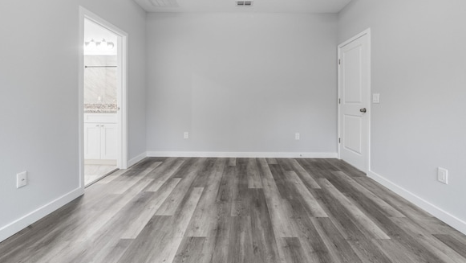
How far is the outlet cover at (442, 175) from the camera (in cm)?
191.5
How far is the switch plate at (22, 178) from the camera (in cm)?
173.5
